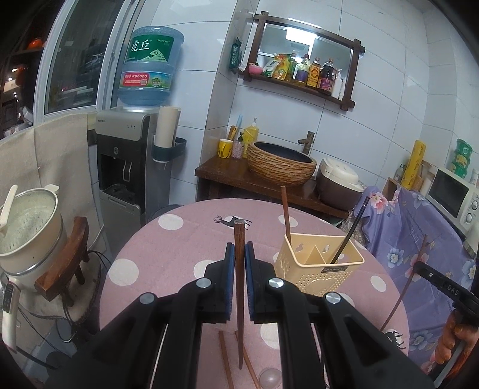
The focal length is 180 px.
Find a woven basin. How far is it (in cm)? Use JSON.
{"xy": [278, 164], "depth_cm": 80.8}
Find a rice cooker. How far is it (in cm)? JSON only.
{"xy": [340, 188], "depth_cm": 73.2}
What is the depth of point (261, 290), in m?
0.074
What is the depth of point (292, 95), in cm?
101.7
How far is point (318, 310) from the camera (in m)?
0.061
